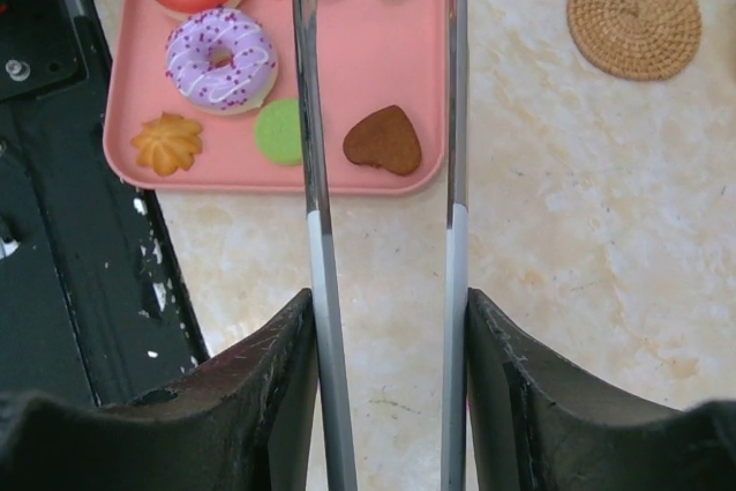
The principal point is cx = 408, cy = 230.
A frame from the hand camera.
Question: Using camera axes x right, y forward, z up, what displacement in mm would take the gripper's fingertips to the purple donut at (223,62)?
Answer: (-121, 186, 133)

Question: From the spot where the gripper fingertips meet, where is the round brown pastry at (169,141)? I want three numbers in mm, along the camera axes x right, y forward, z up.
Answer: (-151, 171, 78)

